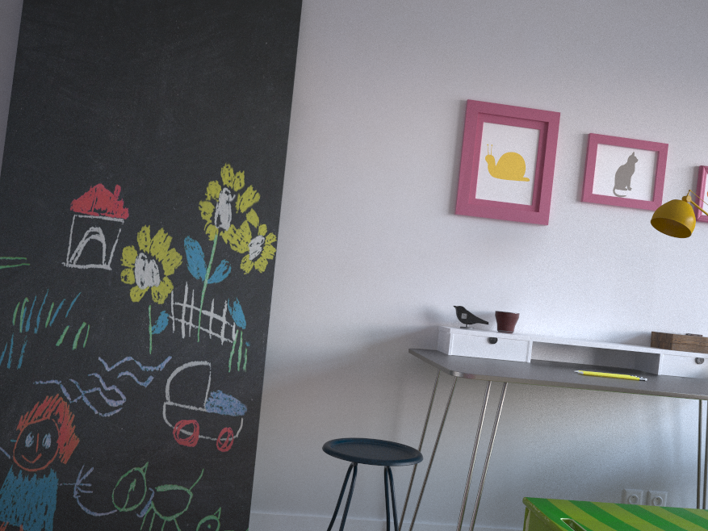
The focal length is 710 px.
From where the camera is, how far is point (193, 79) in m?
2.62

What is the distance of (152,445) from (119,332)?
405mm

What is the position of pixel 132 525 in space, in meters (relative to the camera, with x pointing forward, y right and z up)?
(2.41, -0.75, -0.89)

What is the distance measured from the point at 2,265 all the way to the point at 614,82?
2369 millimetres

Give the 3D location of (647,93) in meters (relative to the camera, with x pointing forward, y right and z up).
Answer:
(2.86, 1.17, 0.68)

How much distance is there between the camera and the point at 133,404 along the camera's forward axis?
2460 mm

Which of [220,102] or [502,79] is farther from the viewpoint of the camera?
[502,79]

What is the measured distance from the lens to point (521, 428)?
2770 mm

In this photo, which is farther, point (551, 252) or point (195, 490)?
point (551, 252)

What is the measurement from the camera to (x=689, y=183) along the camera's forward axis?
2.86 meters

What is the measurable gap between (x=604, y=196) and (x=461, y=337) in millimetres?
840

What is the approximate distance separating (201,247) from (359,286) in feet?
1.98

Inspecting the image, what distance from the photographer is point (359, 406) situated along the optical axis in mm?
2715

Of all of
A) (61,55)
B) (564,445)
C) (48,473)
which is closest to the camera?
(48,473)

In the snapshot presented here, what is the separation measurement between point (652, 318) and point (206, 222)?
178 centimetres

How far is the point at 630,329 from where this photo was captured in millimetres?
2823

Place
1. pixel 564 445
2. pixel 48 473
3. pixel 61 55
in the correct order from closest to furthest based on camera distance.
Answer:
pixel 48 473
pixel 61 55
pixel 564 445

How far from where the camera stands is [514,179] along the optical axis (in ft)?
9.15

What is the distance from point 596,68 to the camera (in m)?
2.84

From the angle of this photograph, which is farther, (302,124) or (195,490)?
(302,124)

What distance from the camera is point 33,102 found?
101 inches

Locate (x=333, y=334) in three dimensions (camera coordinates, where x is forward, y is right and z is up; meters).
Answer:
(2.71, -0.08, -0.26)

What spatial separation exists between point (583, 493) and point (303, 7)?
2173 millimetres
